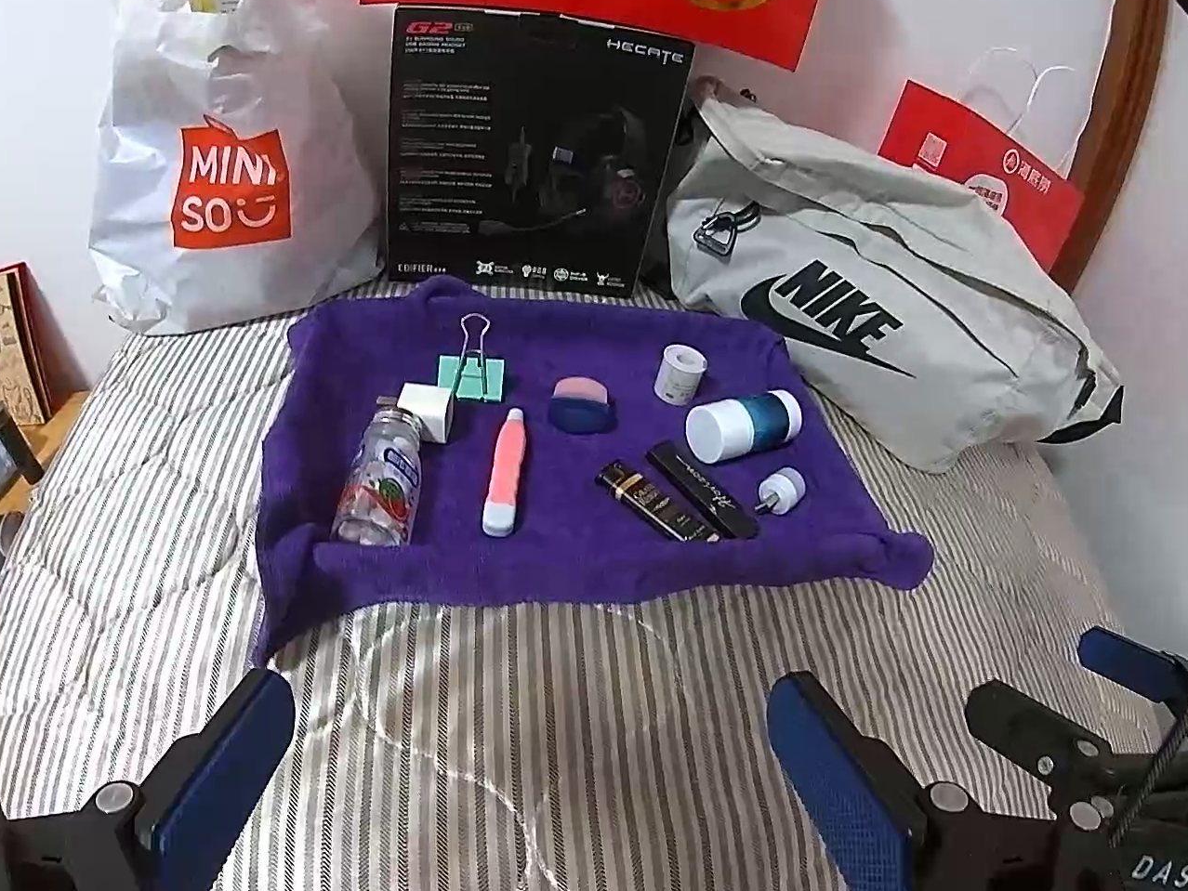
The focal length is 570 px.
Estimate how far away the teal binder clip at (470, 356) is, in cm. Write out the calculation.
True size ~ 3.8 cm
Endpoints: (442, 355), (502, 358)
Size in the image = sqrt((502 - 442)**2 + (358 - 355)**2) = 60 px
Depth = focal length * true size / size in the image = 570 * 3.8 / 60 = 36.1 cm
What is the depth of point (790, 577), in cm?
28.9
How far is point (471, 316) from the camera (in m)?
0.337
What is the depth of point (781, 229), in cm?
37.2
